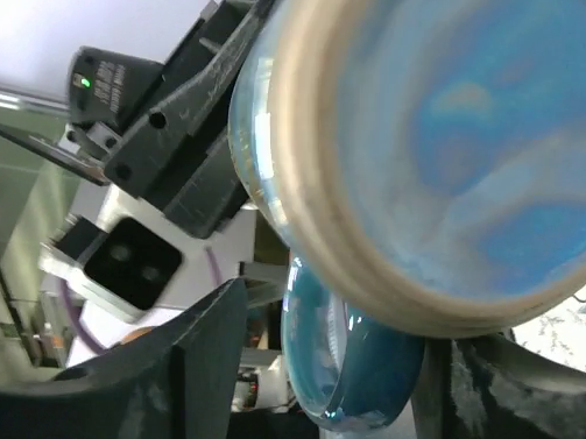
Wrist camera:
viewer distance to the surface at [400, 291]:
9.0 cm
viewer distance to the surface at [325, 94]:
8.3 cm
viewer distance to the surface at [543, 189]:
9.1 cm
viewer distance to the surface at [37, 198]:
340.7 cm
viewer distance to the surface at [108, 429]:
5.9 cm
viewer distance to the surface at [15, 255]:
389.5 cm
